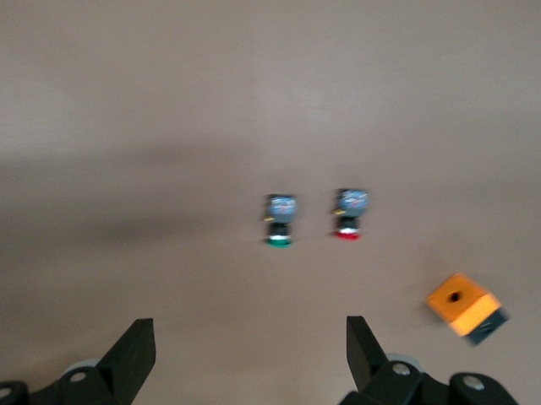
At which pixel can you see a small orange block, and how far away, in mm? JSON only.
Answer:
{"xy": [463, 305], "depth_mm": 510}

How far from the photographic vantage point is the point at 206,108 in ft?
1.53

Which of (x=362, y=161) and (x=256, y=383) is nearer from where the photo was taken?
(x=362, y=161)

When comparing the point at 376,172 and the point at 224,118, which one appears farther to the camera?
the point at 376,172

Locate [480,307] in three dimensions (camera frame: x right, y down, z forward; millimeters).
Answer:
(320, 160, 499)

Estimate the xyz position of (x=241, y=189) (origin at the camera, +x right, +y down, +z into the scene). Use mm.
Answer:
(-48, -22, 500)

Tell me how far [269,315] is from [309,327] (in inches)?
3.02

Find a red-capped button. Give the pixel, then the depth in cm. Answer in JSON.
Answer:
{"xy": [349, 213], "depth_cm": 49.8}

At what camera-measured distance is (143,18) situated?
0.43 meters

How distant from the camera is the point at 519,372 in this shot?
0.64 meters

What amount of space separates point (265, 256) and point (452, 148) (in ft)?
1.13

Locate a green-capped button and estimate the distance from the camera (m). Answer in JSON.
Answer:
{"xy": [279, 219], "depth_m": 0.488}

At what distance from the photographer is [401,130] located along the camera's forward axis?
0.50 m

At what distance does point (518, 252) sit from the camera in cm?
57.2

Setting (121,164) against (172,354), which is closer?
(121,164)

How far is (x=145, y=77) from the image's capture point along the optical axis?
17.70 inches

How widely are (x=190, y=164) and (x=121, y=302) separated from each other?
0.829 ft

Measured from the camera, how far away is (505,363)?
2.066 ft

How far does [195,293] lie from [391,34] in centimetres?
49.5

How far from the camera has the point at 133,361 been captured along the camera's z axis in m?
0.13
